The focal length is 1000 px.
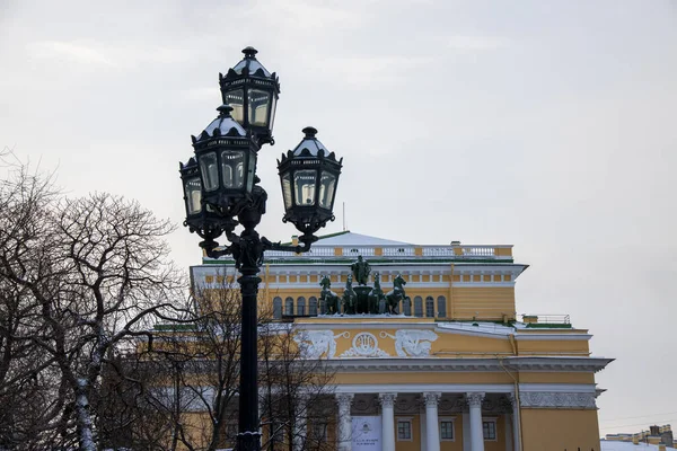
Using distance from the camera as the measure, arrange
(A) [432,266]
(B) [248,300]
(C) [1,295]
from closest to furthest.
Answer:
(B) [248,300] → (C) [1,295] → (A) [432,266]

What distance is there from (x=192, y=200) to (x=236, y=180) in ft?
3.53

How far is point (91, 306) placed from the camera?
907 inches

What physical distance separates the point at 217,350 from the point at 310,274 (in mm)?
32710

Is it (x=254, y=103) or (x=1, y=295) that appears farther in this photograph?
(x=1, y=295)

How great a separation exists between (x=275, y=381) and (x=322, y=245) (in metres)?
26.5

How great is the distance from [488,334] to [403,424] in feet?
24.4

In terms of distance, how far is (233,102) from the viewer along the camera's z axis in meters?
13.6

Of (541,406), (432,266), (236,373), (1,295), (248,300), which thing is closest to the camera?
(248,300)

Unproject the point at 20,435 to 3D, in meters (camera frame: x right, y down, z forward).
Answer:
(-5.84, 3.87, 18.38)

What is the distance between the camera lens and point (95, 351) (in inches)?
772

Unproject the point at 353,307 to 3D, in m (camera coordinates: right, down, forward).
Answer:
(0.85, 4.59, 56.06)

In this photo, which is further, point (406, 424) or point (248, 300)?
point (406, 424)

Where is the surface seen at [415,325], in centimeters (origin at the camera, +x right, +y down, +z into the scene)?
(422, 545, 5450)

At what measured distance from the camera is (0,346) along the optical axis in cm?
1692

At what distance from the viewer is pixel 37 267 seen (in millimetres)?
19594

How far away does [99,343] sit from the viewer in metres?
18.1

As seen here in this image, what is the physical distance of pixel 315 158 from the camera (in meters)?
12.6

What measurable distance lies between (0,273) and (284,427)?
18.2m

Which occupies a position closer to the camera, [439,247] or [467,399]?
[467,399]

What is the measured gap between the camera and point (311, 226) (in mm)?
12766

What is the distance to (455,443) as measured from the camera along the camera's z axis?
187ft

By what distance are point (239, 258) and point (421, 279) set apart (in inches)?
2061
